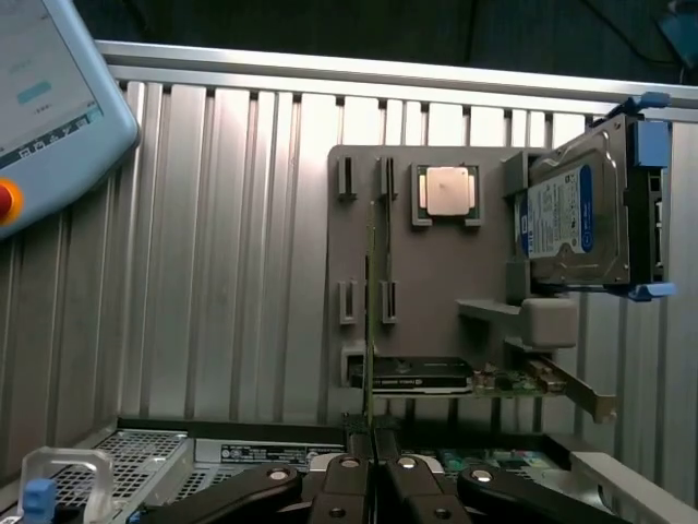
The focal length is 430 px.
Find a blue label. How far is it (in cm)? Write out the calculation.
Pixel: (585, 174)
Edge pixels: (586, 165), (586, 251)
Apparent span = 251 - 165 = 86 px
Physical span ≈ 5.6 cm
Depth = focal length * physical span / apparent span = 430 * 5.6 / 86 = 28.0 cm
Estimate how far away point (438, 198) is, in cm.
37.3
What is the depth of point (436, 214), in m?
0.372
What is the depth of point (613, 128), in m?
0.253
